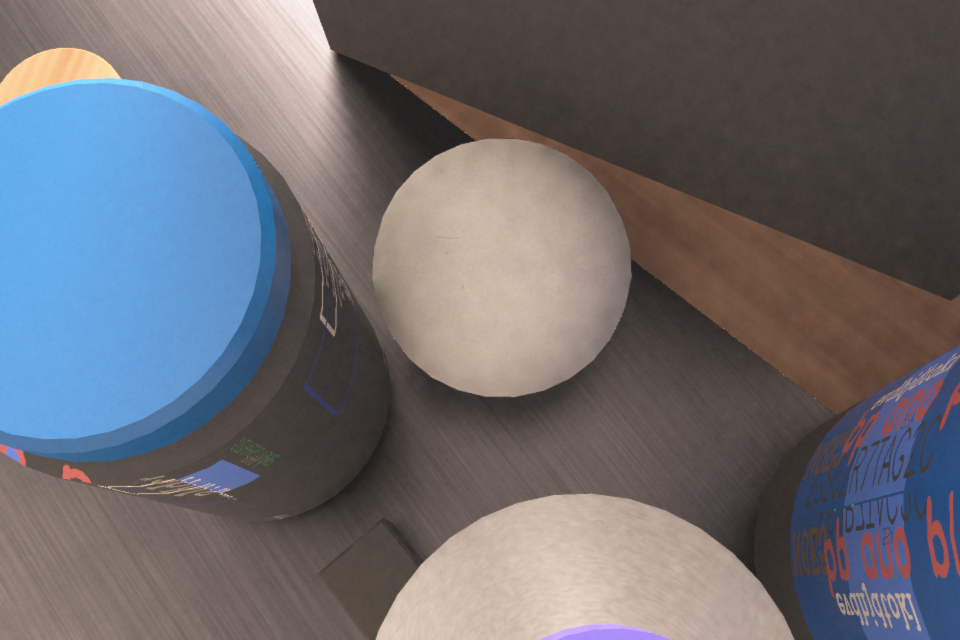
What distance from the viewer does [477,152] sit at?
24.8cm

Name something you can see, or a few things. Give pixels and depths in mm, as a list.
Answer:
- ball (501,267): 233 mm

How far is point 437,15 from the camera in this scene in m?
0.270

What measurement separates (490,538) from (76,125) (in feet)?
0.328

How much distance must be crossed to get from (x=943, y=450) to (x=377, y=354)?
5.85 inches

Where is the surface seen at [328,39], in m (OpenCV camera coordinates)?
(-0.047, -0.086, 0.315)

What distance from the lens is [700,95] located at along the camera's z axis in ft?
0.816

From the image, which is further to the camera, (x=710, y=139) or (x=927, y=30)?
(x=710, y=139)

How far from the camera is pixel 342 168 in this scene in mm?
312

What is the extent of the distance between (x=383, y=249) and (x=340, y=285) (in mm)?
34

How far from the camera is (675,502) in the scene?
28.2cm

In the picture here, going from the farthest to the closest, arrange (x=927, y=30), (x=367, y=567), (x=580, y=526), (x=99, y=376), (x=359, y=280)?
(x=359, y=280), (x=367, y=567), (x=927, y=30), (x=99, y=376), (x=580, y=526)

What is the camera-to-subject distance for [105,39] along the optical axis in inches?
12.88

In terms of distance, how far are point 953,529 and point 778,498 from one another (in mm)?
115

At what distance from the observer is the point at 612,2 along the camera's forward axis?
228 mm

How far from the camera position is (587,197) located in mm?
245

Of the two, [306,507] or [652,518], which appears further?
[306,507]

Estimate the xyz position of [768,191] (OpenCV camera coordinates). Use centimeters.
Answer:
(7.9, -3.5, 27.9)
